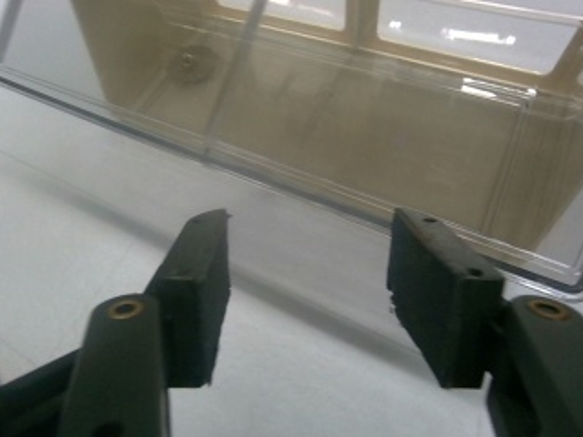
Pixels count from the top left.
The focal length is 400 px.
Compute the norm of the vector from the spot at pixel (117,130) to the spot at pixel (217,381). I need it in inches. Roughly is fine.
5
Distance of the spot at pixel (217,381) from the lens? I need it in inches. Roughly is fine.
7
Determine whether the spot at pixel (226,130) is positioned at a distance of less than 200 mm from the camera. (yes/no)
No.
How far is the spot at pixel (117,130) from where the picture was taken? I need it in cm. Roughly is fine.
17
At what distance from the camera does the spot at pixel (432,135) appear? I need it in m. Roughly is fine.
0.24
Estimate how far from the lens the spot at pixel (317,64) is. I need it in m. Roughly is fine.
0.27
